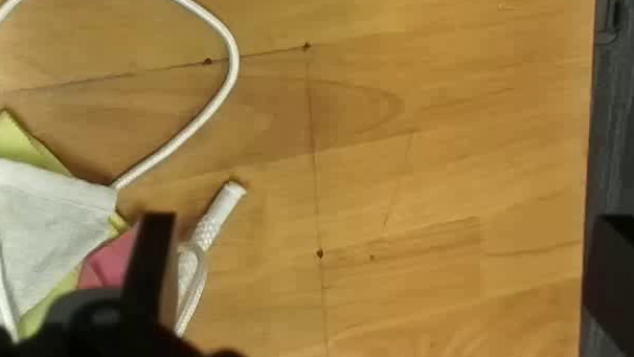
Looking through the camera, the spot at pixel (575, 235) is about 65.3 centimetres away.
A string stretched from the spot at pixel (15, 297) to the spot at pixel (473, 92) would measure 34.5 centimetres.
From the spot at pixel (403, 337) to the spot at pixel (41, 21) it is 36.5 centimetres.
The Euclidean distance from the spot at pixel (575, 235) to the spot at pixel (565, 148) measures 7.9 centimetres.
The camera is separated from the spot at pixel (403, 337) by 62.1 centimetres.
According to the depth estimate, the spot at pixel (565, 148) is 62.0 centimetres from the camera.
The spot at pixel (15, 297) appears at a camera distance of 42.9 centimetres.
